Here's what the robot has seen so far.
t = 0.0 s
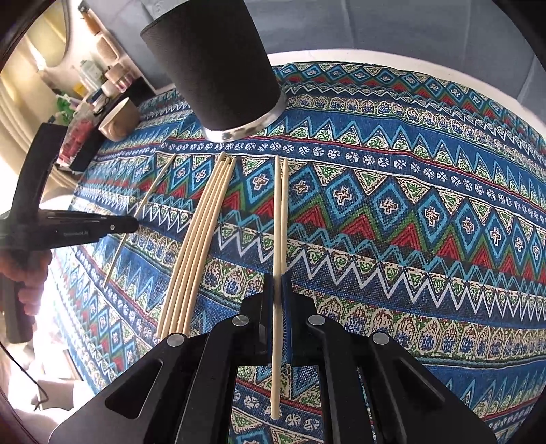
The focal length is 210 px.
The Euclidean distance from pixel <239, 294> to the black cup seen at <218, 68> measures 19.2 cm.
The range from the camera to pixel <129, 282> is 18.2 cm.
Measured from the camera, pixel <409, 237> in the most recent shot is 12.4 cm away.
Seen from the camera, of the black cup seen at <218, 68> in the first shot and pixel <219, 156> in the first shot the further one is pixel <219, 156> in the first shot.
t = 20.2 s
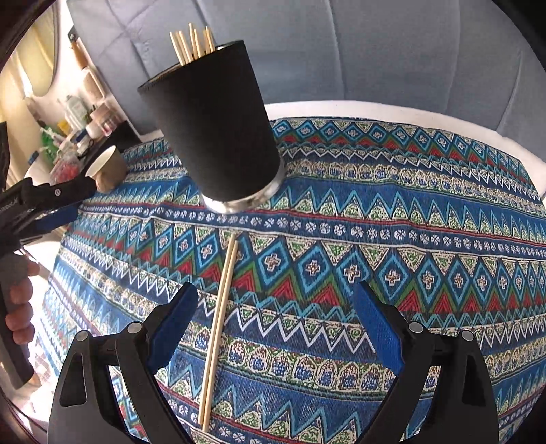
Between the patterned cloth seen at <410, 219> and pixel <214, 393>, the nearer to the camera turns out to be pixel <214, 393>.
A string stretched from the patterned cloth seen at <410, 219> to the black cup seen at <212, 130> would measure 19.9 cm.
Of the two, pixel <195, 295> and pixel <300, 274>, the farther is pixel <300, 274>.
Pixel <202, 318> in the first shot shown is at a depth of 14.5 cm.
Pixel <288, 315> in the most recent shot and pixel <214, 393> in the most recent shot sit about 9.6 cm from each other.
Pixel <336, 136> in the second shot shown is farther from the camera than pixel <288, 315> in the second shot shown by 10.8 cm.
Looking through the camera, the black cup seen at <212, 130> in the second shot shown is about 15.5 cm away.
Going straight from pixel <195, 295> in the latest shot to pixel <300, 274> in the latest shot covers 9.7 cm.
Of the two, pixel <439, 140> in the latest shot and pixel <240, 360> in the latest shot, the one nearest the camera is pixel <240, 360> in the latest shot.
